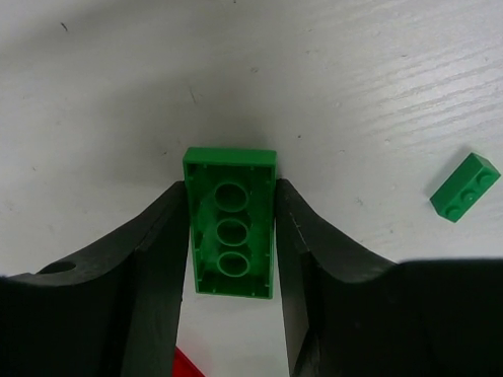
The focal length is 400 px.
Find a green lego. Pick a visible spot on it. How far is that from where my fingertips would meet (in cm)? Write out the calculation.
Where the fingertips would meet: at (233, 188), depth ≈ 14.9 cm
Green lego: at (476, 174), depth ≈ 13.5 cm
Forward = object depth − fingertip depth = 13.5 − 14.9 = -1.4 cm
Right of the fingertips ≈ 8.3 cm
Down from the fingertips ≈ -0.6 cm
Distance = √(forward² + right² + down²) = √((-1.4)² + 8.3² + (-0.6)²) = 8.4 cm
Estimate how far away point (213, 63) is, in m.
0.132
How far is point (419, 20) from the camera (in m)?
0.121
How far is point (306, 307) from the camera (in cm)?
6.9
